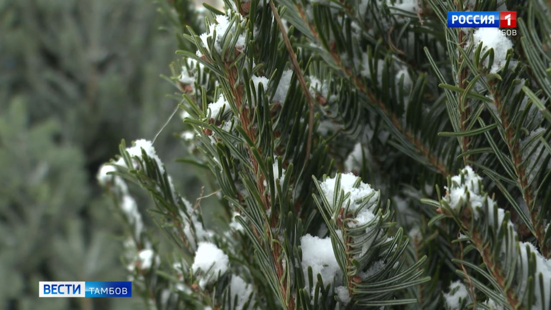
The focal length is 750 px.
**Question:** Let's figure out how wide the brown twig at (260, 181) is. Tell me briefly.
**Answer:** 0.3 cm

**Question:** How far back from the lens is the white snow patch at (320, 258)? Tell me briefly.
**Answer:** 28.7 cm, roughly.

**Question:** Can you estimate how wide the white snow patch at (320, 258) actually is? Tell me briefly.
**Answer:** 1.3 cm wide.

**Question:** So how far away from us is the clump of snow on branch at (353, 197) in this picture? Tell me briefly.
**Answer:** Maybe 26.0 cm.

